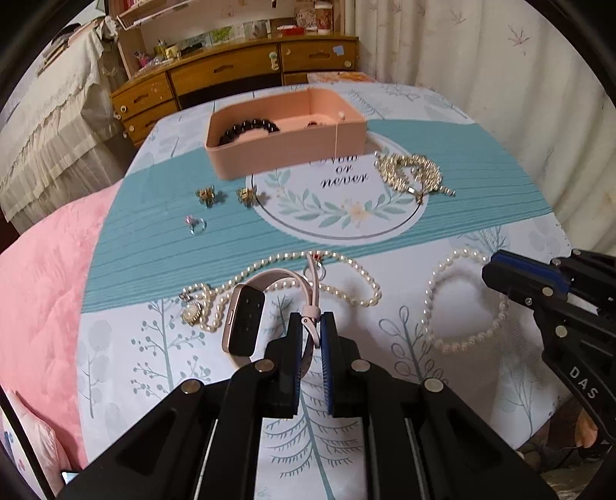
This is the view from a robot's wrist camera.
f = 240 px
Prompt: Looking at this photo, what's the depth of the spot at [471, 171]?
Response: 25.1 centimetres

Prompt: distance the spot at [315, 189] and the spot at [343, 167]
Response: 5.1 centimetres

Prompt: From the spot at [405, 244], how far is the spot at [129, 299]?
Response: 26.7 centimetres

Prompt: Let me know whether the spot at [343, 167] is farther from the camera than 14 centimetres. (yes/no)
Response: yes

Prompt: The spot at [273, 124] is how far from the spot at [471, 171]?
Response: 28.3 centimetres

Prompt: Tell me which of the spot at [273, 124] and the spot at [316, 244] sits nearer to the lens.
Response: the spot at [316, 244]

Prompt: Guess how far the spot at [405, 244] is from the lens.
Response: 19.7 centimetres

